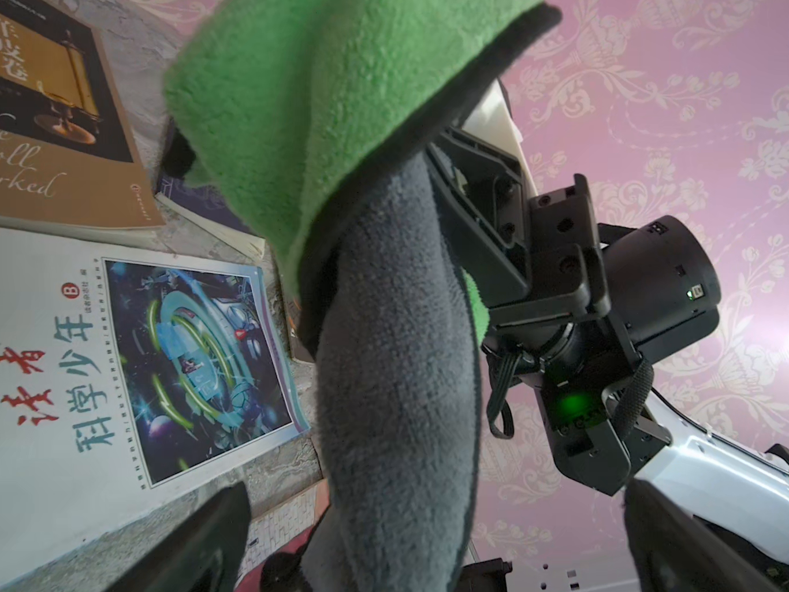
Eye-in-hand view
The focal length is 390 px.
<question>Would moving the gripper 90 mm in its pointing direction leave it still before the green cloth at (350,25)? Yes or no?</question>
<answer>No.</answer>
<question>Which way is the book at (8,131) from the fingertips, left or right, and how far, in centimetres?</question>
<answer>About 29.3 cm to the left, I think.</answer>
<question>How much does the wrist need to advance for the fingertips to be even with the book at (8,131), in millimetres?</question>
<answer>It's 216 mm.</answer>
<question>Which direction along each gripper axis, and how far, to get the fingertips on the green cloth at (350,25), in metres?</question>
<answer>It's 0.019 m to the left, 0.097 m up and 0.038 m forward in the gripper's frame.</answer>
